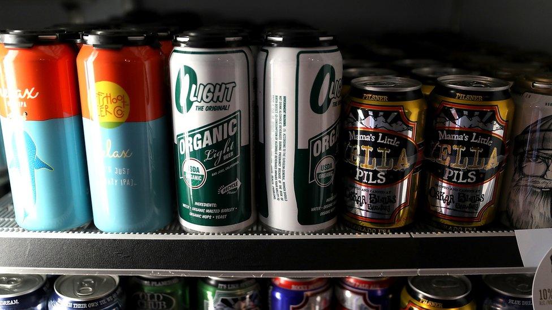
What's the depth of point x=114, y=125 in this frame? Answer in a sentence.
In camera coordinates, point x=114, y=125 has a depth of 55.1 cm.
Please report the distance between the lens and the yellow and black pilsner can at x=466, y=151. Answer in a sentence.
The yellow and black pilsner can at x=466, y=151 appears at a camera distance of 56.8 cm.
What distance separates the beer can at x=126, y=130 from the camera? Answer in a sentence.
The beer can at x=126, y=130 sits 55.4 cm from the camera.
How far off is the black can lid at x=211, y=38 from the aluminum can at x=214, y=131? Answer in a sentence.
The estimated distance from the black can lid at x=211, y=38 to the aluminum can at x=214, y=131 is 7.3 cm.
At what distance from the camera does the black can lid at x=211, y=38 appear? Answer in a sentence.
The distance between the camera and the black can lid at x=211, y=38 comes out to 53.4 cm.
